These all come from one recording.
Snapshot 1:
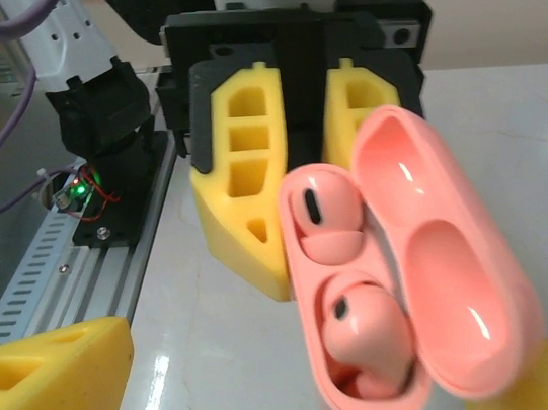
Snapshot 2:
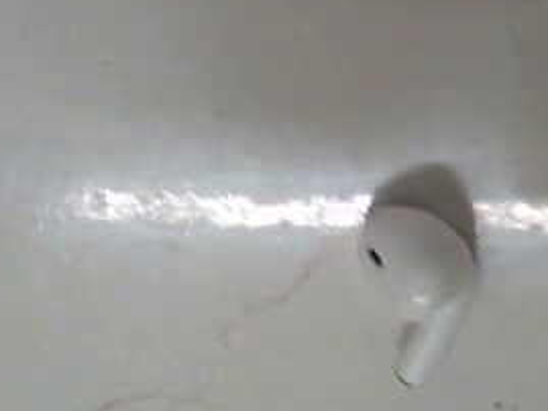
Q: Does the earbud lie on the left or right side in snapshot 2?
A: right
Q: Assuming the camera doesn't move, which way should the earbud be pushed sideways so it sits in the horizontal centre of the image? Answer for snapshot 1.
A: left
